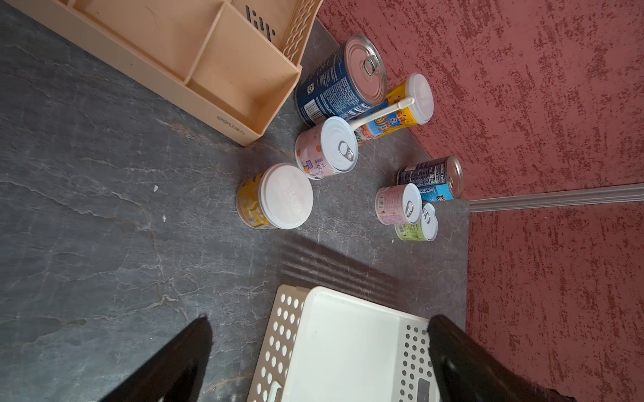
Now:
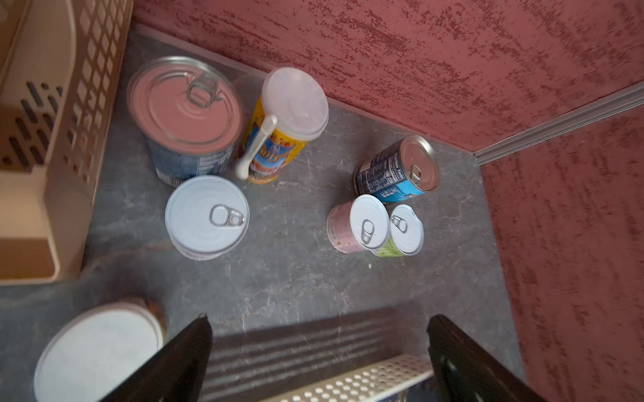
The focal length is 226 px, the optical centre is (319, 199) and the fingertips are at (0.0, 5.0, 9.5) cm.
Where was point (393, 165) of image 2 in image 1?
[438, 171]
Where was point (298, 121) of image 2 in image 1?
[422, 108]
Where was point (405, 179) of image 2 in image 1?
[444, 183]
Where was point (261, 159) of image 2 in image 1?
[372, 125]
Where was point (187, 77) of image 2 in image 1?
[366, 53]
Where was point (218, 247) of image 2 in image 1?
[339, 167]
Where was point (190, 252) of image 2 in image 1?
[326, 161]
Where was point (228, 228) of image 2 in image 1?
[345, 159]
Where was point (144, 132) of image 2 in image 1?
[346, 68]
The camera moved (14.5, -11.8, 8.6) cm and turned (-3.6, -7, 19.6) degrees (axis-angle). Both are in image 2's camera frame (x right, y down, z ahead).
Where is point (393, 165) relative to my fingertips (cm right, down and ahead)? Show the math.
Same point in image 1: (438, 171)
Lens distortion: small
Corrected for the turn = (438, 171) rotated by (3.6, 7, -19.6) degrees = (457, 107)
Shift in x = 457 − 393 = 64 px
Pixels from centre = 457 − 319 = 138 px
Depth = (focal length × move right − pixels from centre × move ahead) ÷ shift = (226 × 14.5 − 138 × 8.6) ÷ 64 = (3277 − 1186.8) ÷ 64 = 2090.2 ÷ 64 = 32.7 cm
Right of the camera ≈ 10.7 cm
Down from the camera ≈ -4.5 cm
Offset = (right, down, depth) − fingertips = (10.7, -4.5, 32.7) − (0.0, 5.0, 9.5) = (10.7, -9.5, 23.2) cm
If I closed now, would that point be between the fingertips? no
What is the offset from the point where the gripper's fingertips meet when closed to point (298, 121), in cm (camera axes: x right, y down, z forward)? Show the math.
Same point in image 1: (422, 108)
Lens distortion: small
Corrected for the turn = (422, 108) rotated by (3.6, 7, -19.6) degrees = (417, 48)
Shift in x = 417 − 298 = 119 px
Pixels from centre = 417 − 319 = 98 px
Depth = (focal length × move right − pixels from centre × move ahead) ÷ shift = (226 × 14.5 − 98 × 8.6) ÷ 119 = (3277 − 842.8) ÷ 119 = 2434.2 ÷ 119 = 20.5 cm
Right of the camera ≈ -1.9 cm
Down from the camera ≈ -6.6 cm
Offset = (right, down, depth) − fingertips = (-1.9, -6.6, 20.5) − (0.0, 5.0, 9.5) = (-1.9, -11.6, 11.0) cm
If I closed now, would that point be between the fingertips? no
